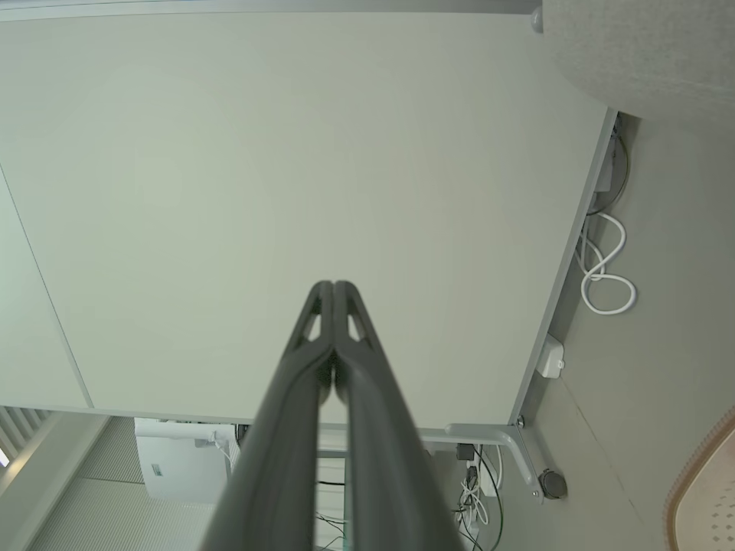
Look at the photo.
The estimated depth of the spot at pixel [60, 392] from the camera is nine hundred seventy millimetres.
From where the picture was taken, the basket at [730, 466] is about three hundred ninety-six millimetres away.
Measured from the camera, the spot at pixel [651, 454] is six hundred sixty-five millimetres away.
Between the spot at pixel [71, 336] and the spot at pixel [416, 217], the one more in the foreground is the spot at pixel [416, 217].
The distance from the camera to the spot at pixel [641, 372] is six hundred ninety-nine millimetres.
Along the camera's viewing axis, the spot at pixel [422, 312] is eight hundred sixty-seven millimetres out.
